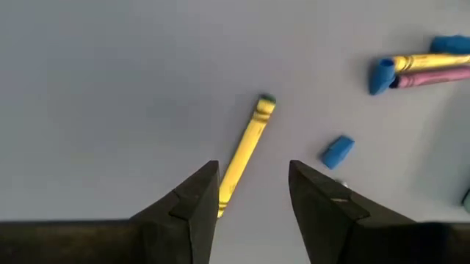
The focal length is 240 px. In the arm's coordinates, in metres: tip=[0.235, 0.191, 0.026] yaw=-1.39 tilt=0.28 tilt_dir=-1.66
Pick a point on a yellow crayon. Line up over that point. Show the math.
Yellow crayon: at (266, 103)
Going straight down, the gripper lands at: (241, 146)
Offset right in the picture ≈ 0.014 m
Offset up in the picture ≈ 0.023 m
Picture right, in the arm's axes = (cos(yaw), sin(yaw)) = (cos(-1.39), sin(-1.39)) = (0.180, -0.984)
Picture up, in the arm's axes = (-sin(yaw), cos(yaw)) = (0.984, 0.180)
Move = offset right * picture right + offset up * picture up = 0.014 * (0.180, -0.984) + 0.023 * (0.984, 0.180) = (0.025, -0.010) m
Goal = tip + move = (0.235, 0.191) + (0.025, -0.010) = (0.260, 0.181) m
Length of the move = sqrt(0.025^2 + (-0.010)^2) = 0.027 m
Lined up already (within 0.02 m)? 0.027 >= 0.02, so no
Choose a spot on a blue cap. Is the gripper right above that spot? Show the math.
Blue cap: at (335, 154)
Going straight down, the gripper lands at: (241, 146)
Offset right in the picture ≈ 0.066 m
Offset up in the picture ≈ -0.017 m
Picture right, in the arm's axes = (cos(yaw), sin(yaw)) = (cos(-1.39), sin(-1.39)) = (0.180, -0.984)
Picture up, in the arm's axes = (-sin(yaw), cos(yaw)) = (0.984, 0.180)
Move = offset right * picture right + offset up * picture up = 0.066 * (0.180, -0.984) + (-0.017) * (0.984, 0.180) = (-0.005, -0.068) m
Goal = tip + move = (0.235, 0.191) + (-0.005, -0.068) = (0.230, 0.123) m
Length of the move = sqrt((-0.005)^2 + (-0.068)^2) = 0.068 m
Lined up (within 0.02 m)? 0.068 >= 0.02, so no
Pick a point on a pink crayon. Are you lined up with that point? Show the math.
Pink crayon: at (415, 79)
Going straight down, the gripper lands at: (241, 146)
Offset right in the picture ≈ 0.117 m
Offset up in the picture ≈ 0.029 m
Picture right, in the arm's axes = (cos(yaw), sin(yaw)) = (cos(-1.39), sin(-1.39)) = (0.180, -0.984)
Picture up, in the arm's axes = (-sin(yaw), cos(yaw)) = (0.984, 0.180)
Move = offset right * picture right + offset up * picture up = 0.117 * (0.180, -0.984) + 0.029 * (0.984, 0.180) = (0.050, -0.110) m
Goal = tip + move = (0.235, 0.191) + (0.050, -0.110) = (0.285, 0.081) m
Length of the move = sqrt(0.050^2 + (-0.110)^2) = 0.121 m
Lined up (within 0.02 m)? 0.121 >= 0.02, so no
